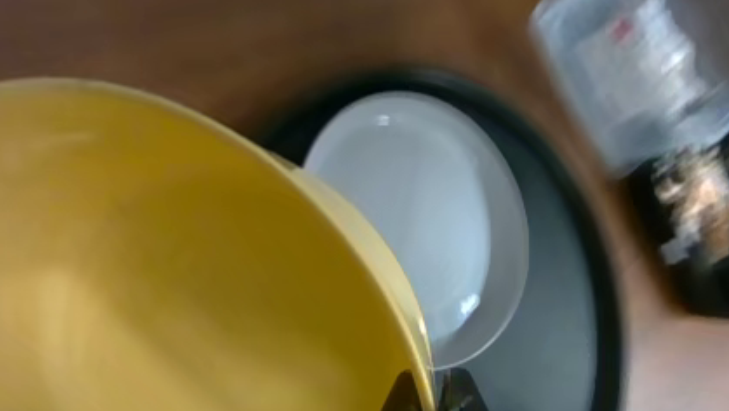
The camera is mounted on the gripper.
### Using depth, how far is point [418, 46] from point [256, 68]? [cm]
About 13.8 centimeters

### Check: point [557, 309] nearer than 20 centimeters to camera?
No

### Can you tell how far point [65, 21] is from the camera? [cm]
About 32.4 centimeters

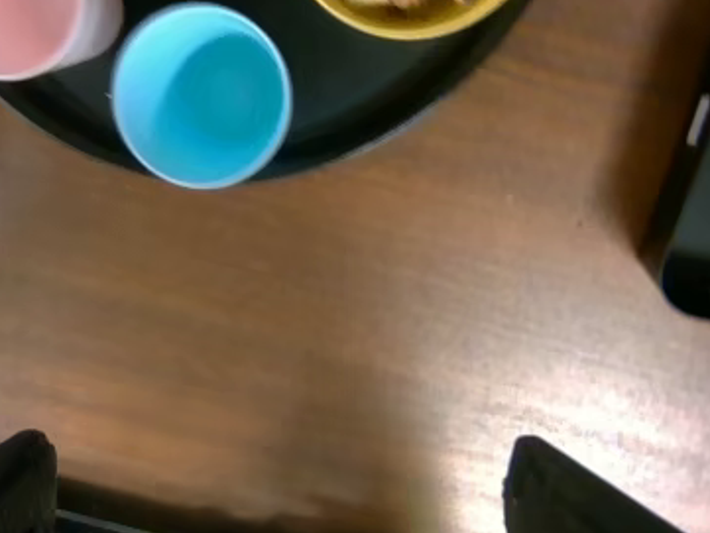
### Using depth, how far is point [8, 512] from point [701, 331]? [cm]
About 39.8 centimeters

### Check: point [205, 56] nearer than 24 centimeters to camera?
No

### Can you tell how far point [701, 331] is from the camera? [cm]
About 39.4 centimeters

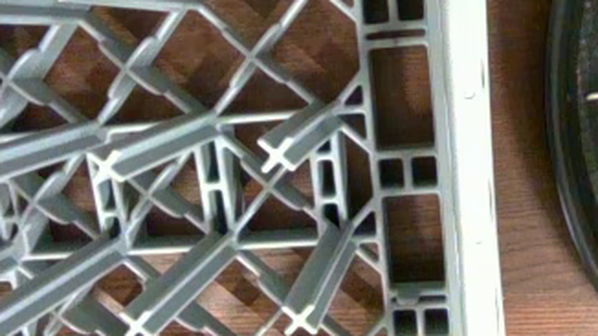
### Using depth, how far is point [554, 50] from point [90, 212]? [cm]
About 21.8 centimeters

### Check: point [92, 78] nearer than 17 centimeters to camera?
No

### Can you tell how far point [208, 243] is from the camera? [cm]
About 25.8 centimeters

